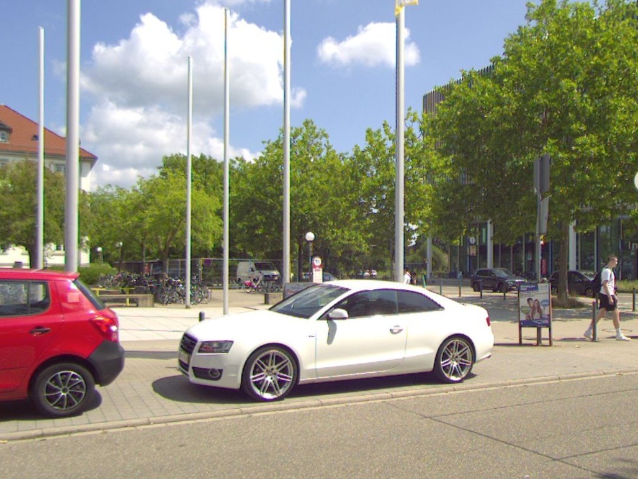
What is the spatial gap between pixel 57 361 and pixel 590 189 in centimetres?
1705

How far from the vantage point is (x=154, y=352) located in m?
10.6

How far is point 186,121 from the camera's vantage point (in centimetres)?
2594

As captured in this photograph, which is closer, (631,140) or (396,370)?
(396,370)

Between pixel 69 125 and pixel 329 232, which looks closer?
pixel 69 125

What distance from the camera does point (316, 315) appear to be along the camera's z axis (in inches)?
304

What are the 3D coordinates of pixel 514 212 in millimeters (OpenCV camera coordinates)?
(7499, -1000, 22946)

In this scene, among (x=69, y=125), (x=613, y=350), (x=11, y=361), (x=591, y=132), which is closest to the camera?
(x=11, y=361)

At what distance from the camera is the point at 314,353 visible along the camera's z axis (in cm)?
761

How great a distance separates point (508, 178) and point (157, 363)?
18465 millimetres

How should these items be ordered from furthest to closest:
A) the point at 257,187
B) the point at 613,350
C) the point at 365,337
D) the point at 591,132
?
the point at 257,187
the point at 591,132
the point at 613,350
the point at 365,337

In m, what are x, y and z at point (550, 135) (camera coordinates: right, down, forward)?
(8.14, -3.53, 21.08)

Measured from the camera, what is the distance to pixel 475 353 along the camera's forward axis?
28.8 feet

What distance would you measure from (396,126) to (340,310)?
4.61 metres

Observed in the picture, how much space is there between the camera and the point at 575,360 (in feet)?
32.2

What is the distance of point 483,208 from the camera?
26302 millimetres

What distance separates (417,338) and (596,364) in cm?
356

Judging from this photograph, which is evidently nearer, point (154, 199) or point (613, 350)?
point (613, 350)

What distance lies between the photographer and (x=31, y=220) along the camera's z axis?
26538mm

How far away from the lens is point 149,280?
27799 mm

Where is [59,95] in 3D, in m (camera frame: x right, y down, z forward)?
(-3.53, -1.88, 8.73)

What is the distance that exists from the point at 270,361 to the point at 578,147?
15608 mm

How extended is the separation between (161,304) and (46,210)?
660cm
